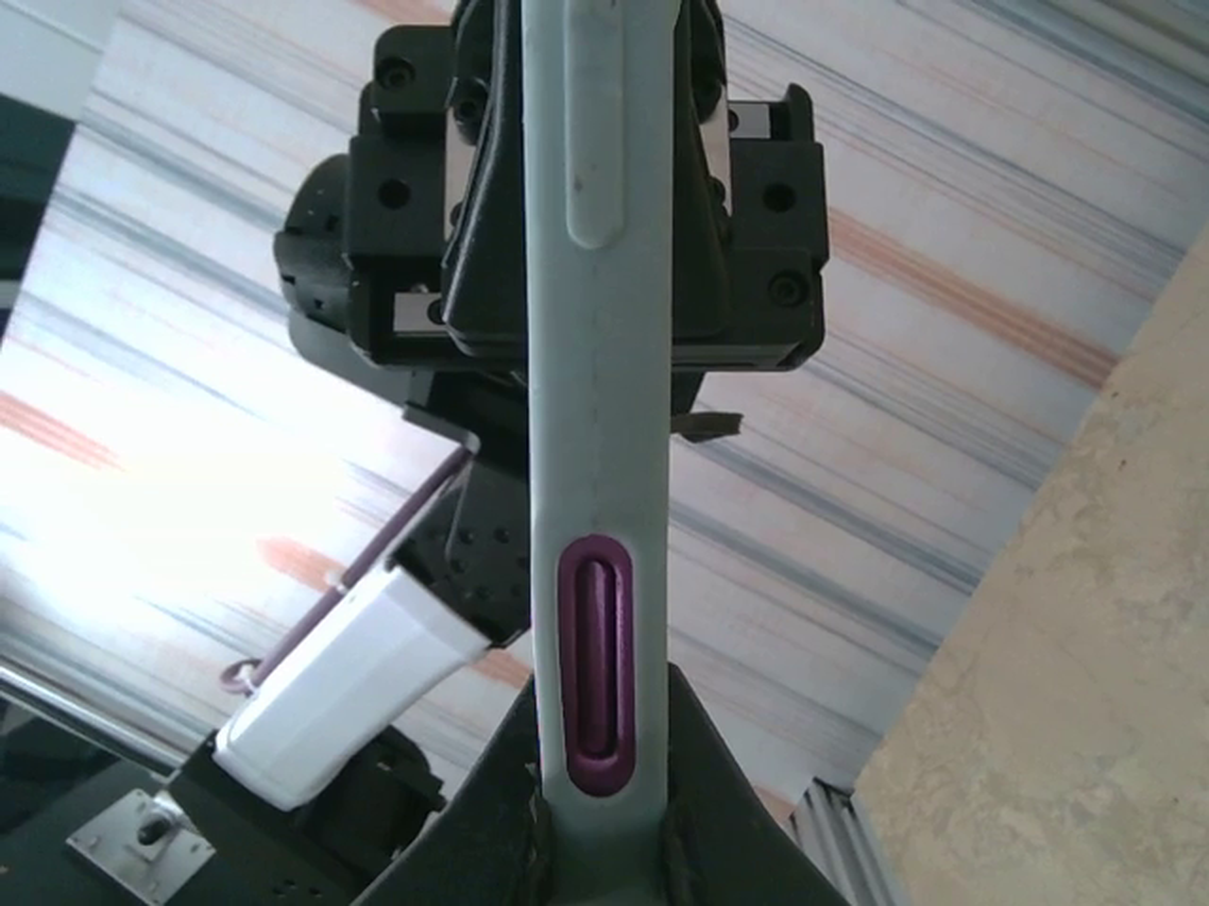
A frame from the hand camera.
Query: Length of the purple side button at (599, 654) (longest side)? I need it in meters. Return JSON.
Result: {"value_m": 0.025}
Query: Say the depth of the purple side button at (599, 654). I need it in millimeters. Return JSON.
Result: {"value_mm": 70}
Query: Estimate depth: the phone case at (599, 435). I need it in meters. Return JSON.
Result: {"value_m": 0.067}
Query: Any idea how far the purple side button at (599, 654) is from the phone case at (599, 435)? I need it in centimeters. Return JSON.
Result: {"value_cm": 2.1}
